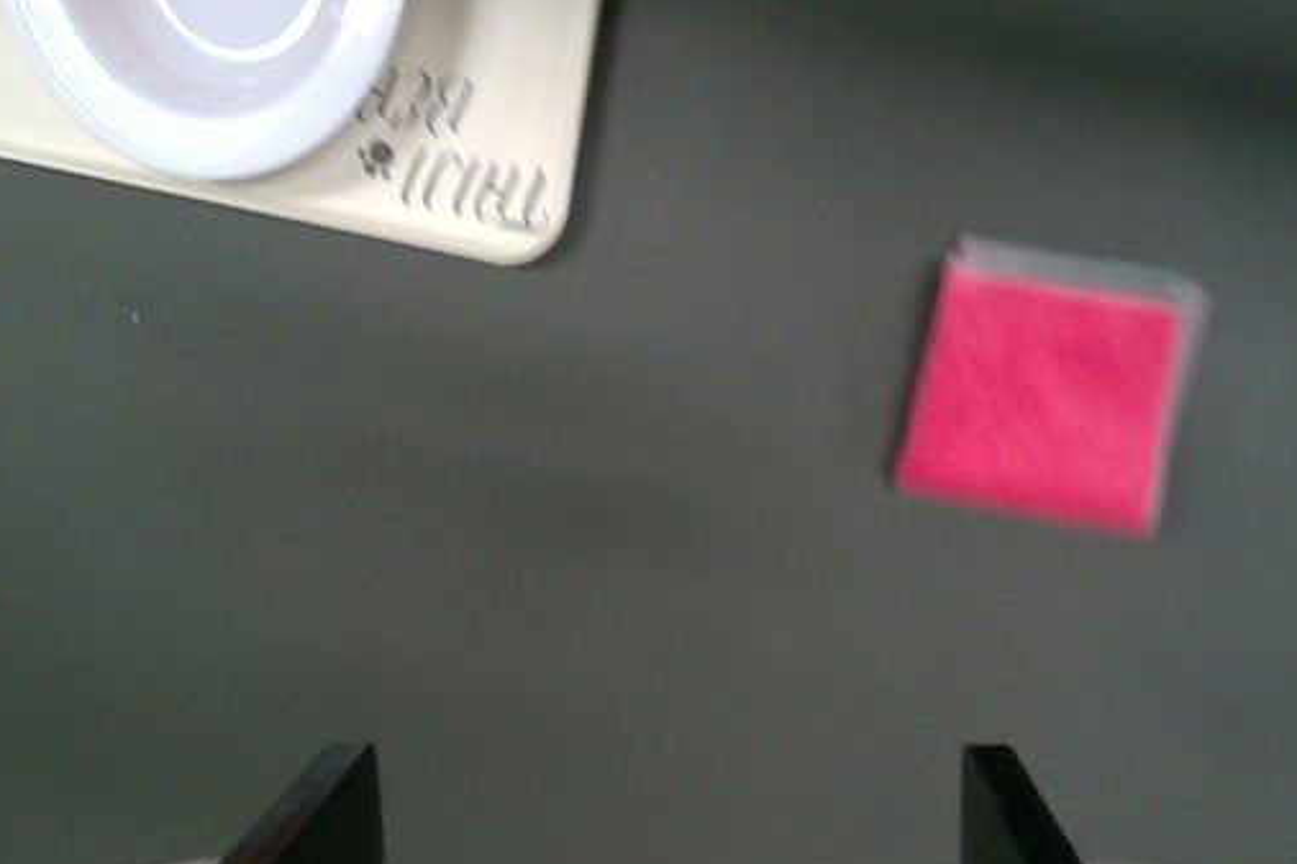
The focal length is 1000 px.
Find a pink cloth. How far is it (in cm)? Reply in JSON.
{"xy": [1054, 367], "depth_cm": 46.0}
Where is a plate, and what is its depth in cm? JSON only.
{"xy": [211, 67], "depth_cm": 52.0}
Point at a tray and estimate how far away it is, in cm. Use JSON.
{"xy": [457, 157], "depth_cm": 50.6}
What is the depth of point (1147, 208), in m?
0.46
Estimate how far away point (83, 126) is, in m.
0.54
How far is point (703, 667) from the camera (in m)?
0.54
